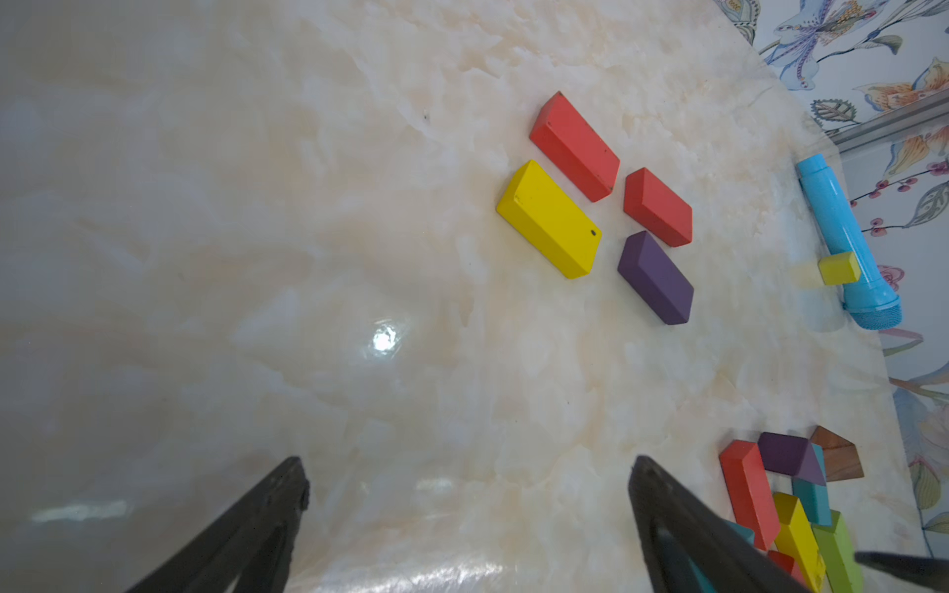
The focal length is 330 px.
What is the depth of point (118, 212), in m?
0.101
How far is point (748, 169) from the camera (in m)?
0.370
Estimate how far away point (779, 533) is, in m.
0.251
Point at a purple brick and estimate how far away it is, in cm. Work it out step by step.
Position in the image: (655, 277)
Endpoints: (625, 241), (688, 320)
Size in pixels = sqrt((688 - 625)^2 + (320 - 241)^2) = 101 px
True size ≈ 6.5 cm
Distance = focal length * true size / size in pixels = 330 * 6.5 / 101 = 21.2 cm
